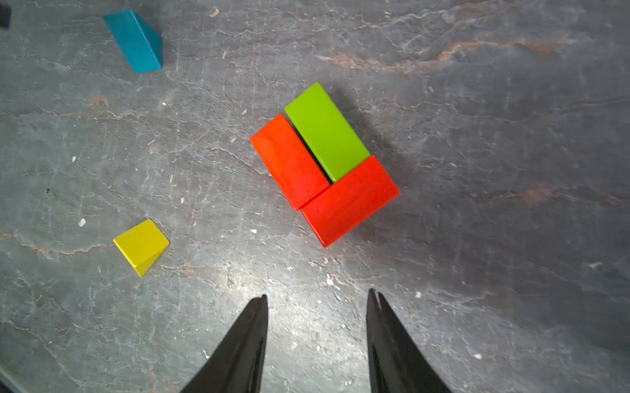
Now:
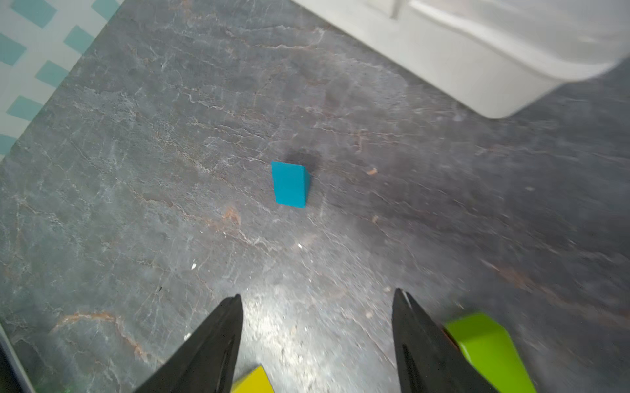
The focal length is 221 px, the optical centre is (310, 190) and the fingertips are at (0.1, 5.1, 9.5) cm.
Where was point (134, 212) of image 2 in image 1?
[8, 131]
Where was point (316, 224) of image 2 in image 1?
[175, 78]
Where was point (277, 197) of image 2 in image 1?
[134, 67]
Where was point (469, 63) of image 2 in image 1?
out of view
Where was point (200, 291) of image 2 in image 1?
[85, 178]
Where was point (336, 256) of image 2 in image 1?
[197, 100]
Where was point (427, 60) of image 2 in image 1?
out of view
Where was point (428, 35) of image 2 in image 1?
out of view
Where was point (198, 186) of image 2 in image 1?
[62, 85]
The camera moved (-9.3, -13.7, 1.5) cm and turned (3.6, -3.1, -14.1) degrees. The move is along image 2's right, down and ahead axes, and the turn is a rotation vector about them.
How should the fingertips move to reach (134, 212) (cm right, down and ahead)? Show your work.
Match in image 1: (8, 131)
Lens distortion: small
With the camera's turn undone = (8, 131) rotated by (-3.6, 3.1, 14.1) degrees = (65, 85)
Disparity in y = 85 - 212 = -127 px
Pixels from centre = 85 - 190 = -105 px
Depth = (focal length * move down - pixels from centre * move ahead) / disparity = (221 * (-13.7) - (-105) * 1.5) / (-127) = (-3027.7 - (-157.5)) / (-127) = -2870.2 / (-127) = 22.6 cm
Right of the camera = (x - centre x) * depth / focal length = (134 - 310) * 22.6 / 221 = -18.0 cm
Down from the camera = (y - centre y) * depth / focal length = (212 - 190) * 22.6 / 221 = 2.2 cm
From the fingertips = (right, down, depth) - fingertips = (-18.0, 2.2, 22.6) - (0.1, 5.1, 9.5) = (-18.1, -2.9, 13.1) cm
Is that point where the fingertips would close? no
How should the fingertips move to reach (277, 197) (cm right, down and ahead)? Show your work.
Match in image 1: (134, 67)
Lens distortion: small
With the camera's turn undone = (134, 67) rotated by (-3.6, 3.1, 14.1) degrees = (189, 54)
Disparity in y = 54 - 197 = -143 px
Pixels from centre = 54 - 190 = -136 px
Depth = (focal length * move down - pixels from centre * move ahead) / disparity = (221 * (-13.7) - (-136) * 1.5) / (-143) = (-3027.7 - (-204)) / (-143) = -2823.7 / (-143) = 19.7 cm
Right of the camera = (x - centre x) * depth / focal length = (277 - 310) * 19.7 / 221 = -2.9 cm
Down from the camera = (y - centre y) * depth / focal length = (197 - 190) * 19.7 / 221 = 0.6 cm
From the fingertips = (right, down, depth) - fingertips = (-2.9, 0.6, 19.7) - (0.1, 5.1, 9.5) = (-3.0, -4.5, 10.2) cm
Is that point where the fingertips would close? no
